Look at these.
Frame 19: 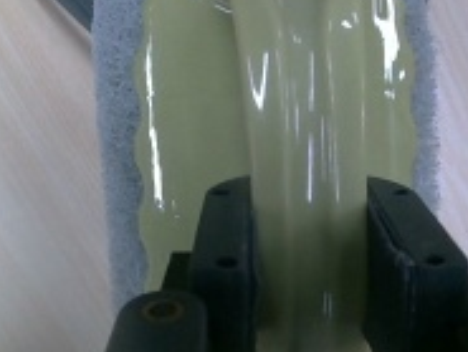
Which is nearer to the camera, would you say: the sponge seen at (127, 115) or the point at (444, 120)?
sponge seen at (127, 115)
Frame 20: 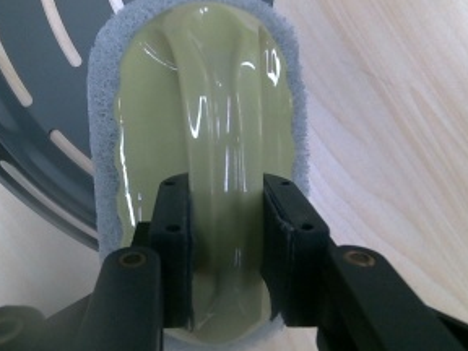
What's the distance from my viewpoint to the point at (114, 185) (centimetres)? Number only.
12.8
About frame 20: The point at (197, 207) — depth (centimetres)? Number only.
9.4
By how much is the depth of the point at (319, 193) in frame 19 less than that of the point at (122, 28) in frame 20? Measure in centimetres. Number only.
2.4
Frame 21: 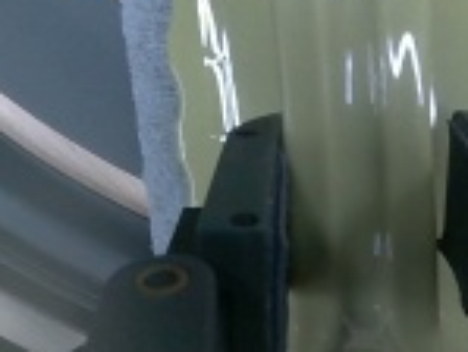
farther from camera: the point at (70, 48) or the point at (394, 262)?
point at (70, 48)
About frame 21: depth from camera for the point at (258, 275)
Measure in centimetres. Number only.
7.5
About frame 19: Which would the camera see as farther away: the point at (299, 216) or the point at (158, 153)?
point at (158, 153)
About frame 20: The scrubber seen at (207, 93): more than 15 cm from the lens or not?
Nope.
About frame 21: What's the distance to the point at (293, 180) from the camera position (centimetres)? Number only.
9.5
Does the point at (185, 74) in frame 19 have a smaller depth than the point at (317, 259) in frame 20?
Nope.
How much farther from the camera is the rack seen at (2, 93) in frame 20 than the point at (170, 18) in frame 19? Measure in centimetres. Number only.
9.7
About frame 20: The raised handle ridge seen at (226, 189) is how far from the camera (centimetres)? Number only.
9.4
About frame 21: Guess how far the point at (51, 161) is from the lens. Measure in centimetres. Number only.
16.2
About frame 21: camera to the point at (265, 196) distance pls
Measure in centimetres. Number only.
8.0
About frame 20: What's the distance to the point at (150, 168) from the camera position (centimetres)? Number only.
11.8
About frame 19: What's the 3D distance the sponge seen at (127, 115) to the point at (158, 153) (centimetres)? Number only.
1.2
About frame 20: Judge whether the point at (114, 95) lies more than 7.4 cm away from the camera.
Yep.
